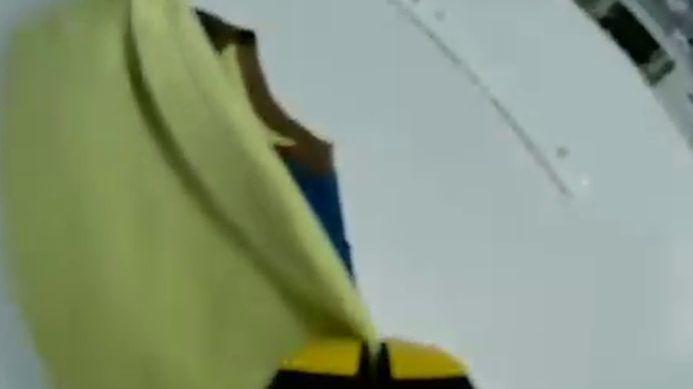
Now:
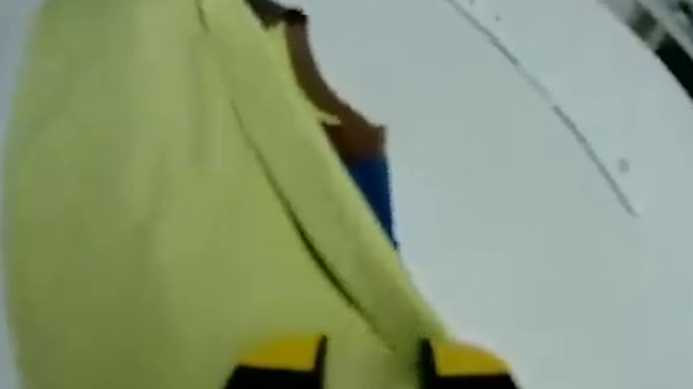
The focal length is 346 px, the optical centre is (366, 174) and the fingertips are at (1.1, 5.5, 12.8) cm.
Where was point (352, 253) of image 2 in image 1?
[305, 271]
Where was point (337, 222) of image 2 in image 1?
[291, 242]
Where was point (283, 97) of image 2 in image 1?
[236, 120]
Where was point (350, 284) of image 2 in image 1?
[305, 299]
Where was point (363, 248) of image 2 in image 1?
[316, 265]
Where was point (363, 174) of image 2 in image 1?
[315, 193]
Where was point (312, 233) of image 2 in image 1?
[269, 255]
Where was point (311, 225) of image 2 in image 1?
[267, 247]
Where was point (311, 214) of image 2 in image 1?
[267, 236]
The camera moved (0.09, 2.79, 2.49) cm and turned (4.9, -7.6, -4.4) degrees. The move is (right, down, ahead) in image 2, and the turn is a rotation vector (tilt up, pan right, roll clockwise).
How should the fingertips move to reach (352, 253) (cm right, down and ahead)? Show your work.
Match in image 1: (305, 271)
Lens distortion: small
Without the rotation = (305, 271) rotated by (-4.9, 7.6, 4.4) degrees = (342, 299)
Disparity in y = 299 − 253 = 46 px
Pixels from centre = 299 − 174 = 125 px
Depth = (focal length × move down − pixels from centre × move ahead) / disparity = (346 × 2.79 − 125 × 2.49) / 46 = (965.34 − 311.25) / 46 = 654.09 / 46 = 14.2 cm
Right of the camera = (x − centre x) × depth / focal length = (352 − 366) × 14.2 / 346 = -0.6 cm
Down from the camera = (y − centre y) × depth / focal length = (253 − 174) × 14.2 / 346 = 3.2 cm
Offset = (right, down, depth) − fingertips = (-0.6, 3.2, 14.2) − (1.1, 5.5, 12.8) = (-1.7, -2.3, 1.4) cm
If I closed now, would that point be between the fingertips? no
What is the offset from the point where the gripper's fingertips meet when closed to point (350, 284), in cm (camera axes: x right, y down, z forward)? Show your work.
Match in image 1: (305, 299)
Lens distortion: small
Without the rotation = (305, 299) rotated by (-4.9, 7.6, 4.4) degrees = (340, 328)
Disparity in y = 328 − 284 = 44 px
Pixels from centre = 328 − 174 = 154 px
Depth = (focal length × move down − pixels from centre × move ahead) / disparity = (346 × 2.79 − 154 × 2.49) / 44 = (965.34 − 383.46) / 44 = 581.88 / 44 = 13.2 cm
Right of the camera ≈ -0.6 cm
Down from the camera ≈ 4.4 cm
Offset = (right, down, depth) − fingertips = (-0.6, 4.4, 13.2) − (1.1, 5.5, 12.8) = (-1.7, -1.1, 0.4) cm
If I closed now, would that point be between the fingertips? maybe
